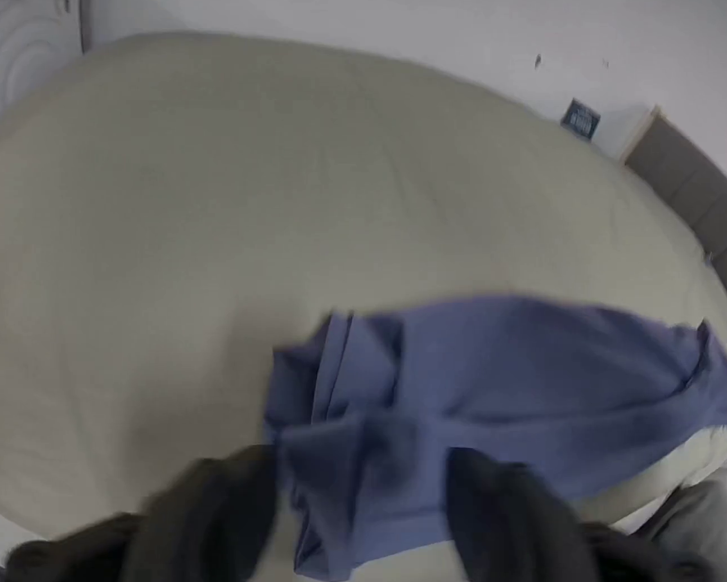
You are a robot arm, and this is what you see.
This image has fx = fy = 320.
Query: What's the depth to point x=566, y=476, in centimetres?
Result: 15.9 centimetres
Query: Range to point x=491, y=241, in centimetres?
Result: 32.0 centimetres
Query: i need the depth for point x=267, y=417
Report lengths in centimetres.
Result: 16.6 centimetres
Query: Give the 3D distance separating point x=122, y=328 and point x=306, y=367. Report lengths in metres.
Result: 0.129 metres
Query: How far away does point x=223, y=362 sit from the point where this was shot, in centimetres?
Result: 17.9 centimetres
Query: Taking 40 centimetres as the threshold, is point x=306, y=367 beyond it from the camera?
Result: Nope
